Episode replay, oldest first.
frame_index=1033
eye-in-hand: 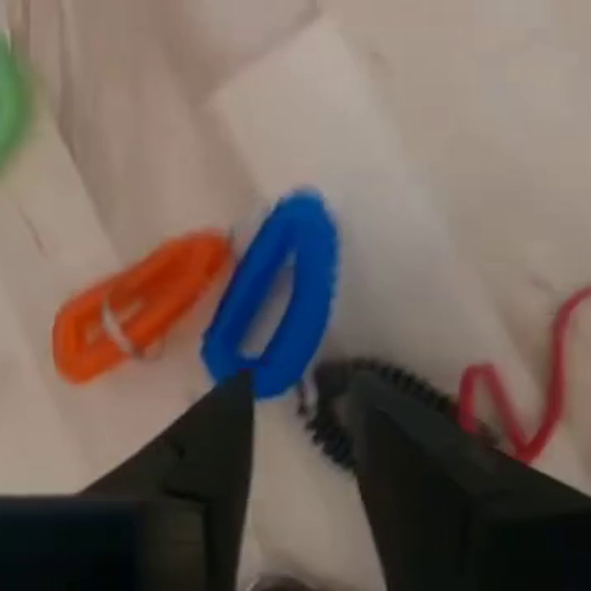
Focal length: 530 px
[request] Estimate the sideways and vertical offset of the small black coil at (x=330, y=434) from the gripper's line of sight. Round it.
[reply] right: 1 cm and down: 3 cm
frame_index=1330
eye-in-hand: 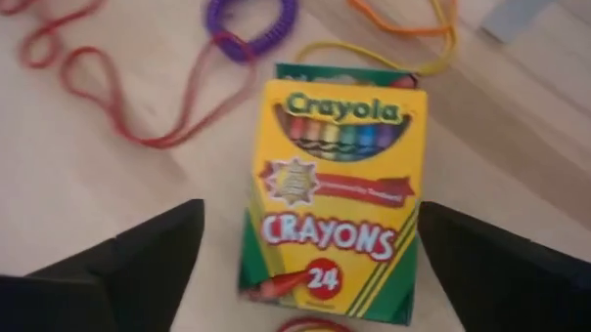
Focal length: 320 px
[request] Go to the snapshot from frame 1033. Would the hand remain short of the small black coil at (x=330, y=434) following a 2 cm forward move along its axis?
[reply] yes
